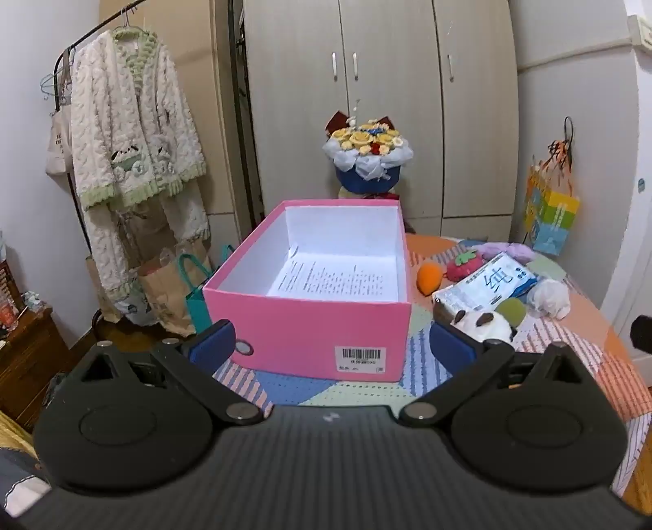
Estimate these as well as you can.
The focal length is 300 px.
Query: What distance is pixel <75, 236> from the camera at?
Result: 111.6 centimetres
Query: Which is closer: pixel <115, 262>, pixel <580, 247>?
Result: Pixel <580, 247>
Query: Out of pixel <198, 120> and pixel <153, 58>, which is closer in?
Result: Pixel <153, 58>
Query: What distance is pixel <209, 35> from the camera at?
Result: 93.9 centimetres
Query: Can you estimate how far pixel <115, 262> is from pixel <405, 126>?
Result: 110.9 centimetres
